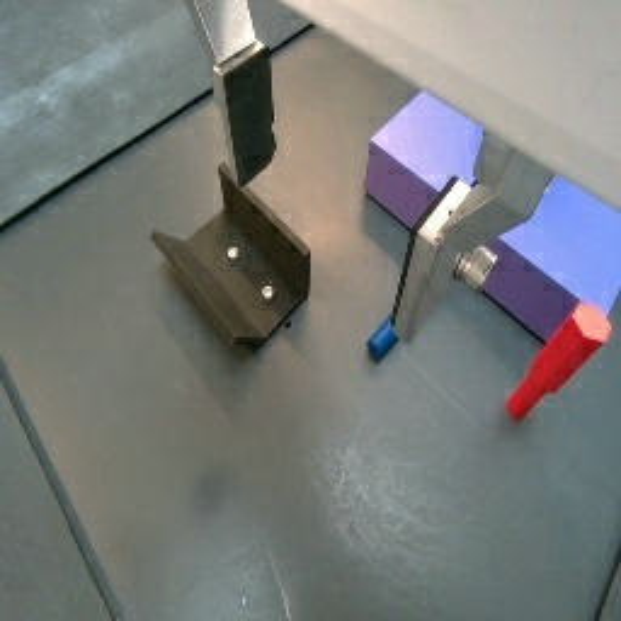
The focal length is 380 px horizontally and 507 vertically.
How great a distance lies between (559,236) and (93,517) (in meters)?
0.405

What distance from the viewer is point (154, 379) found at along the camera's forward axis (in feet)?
1.046

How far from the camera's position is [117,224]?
0.394 m

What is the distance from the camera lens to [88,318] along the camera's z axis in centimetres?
34.4

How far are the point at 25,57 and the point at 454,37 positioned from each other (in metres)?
0.487

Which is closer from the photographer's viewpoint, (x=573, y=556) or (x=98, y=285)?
(x=573, y=556)

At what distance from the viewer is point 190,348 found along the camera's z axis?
1.088ft

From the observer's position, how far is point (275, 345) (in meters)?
0.334

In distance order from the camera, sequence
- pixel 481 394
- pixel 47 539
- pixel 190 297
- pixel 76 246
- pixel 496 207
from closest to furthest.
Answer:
pixel 496 207
pixel 47 539
pixel 481 394
pixel 190 297
pixel 76 246

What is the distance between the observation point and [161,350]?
1.085ft

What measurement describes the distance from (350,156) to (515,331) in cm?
22.8

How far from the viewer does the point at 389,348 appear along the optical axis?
12.72 inches

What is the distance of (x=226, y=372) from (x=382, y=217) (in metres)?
0.204

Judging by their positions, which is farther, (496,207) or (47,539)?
(47,539)

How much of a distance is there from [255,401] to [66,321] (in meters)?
0.186

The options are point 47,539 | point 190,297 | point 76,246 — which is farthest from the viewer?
point 76,246

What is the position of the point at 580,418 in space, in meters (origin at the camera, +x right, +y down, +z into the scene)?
(0.227, 0.067, 0.306)

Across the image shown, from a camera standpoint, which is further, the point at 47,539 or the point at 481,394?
the point at 481,394

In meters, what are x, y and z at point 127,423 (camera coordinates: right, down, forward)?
(-0.141, 0.068, 0.302)

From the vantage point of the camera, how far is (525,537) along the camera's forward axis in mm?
268

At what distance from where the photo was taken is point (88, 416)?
0.304 meters

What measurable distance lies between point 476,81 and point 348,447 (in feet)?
0.840

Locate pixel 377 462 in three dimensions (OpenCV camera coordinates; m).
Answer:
(0.056, 0.088, 0.290)
